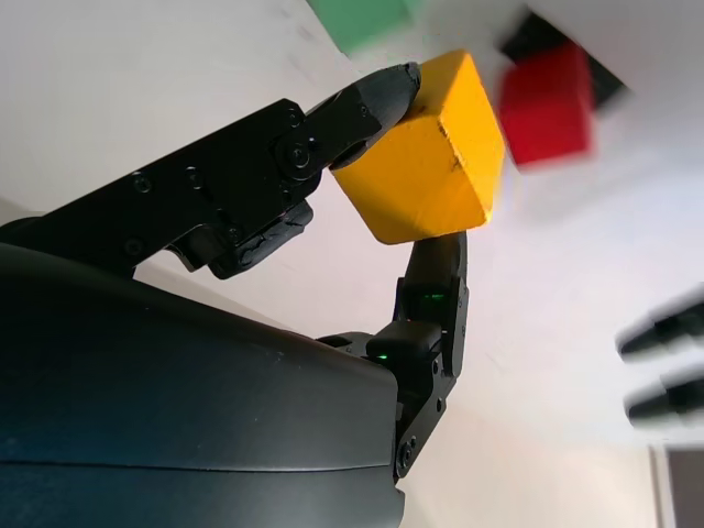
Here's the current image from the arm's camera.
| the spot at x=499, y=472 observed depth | 849 mm |
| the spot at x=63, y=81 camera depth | 391 mm |
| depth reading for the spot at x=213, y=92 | 351 mm |
